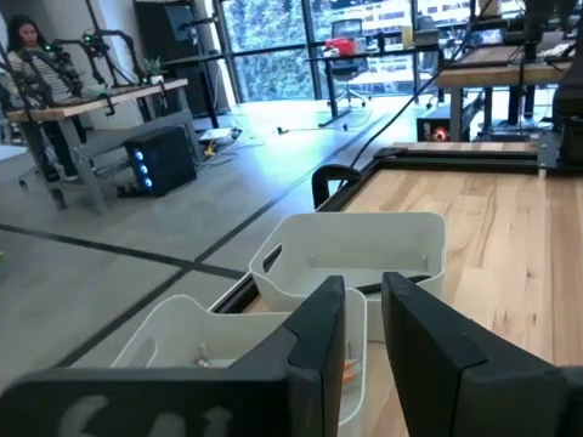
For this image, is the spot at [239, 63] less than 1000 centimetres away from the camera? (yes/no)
Yes
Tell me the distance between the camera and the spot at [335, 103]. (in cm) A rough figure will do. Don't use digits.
Five hundred twenty-one centimetres
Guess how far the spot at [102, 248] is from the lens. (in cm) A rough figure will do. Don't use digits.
Two hundred seventy-nine centimetres
